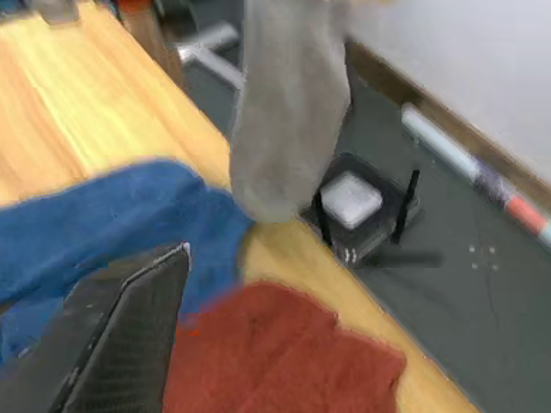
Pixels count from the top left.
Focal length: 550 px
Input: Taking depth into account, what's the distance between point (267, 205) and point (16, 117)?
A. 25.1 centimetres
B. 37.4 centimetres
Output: A
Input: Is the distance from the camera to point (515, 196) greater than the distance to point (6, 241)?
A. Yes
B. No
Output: A
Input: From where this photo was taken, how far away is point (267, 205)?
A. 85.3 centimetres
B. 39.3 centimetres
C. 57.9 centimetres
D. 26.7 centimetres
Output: B
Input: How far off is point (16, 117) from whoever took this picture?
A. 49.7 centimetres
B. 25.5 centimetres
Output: A
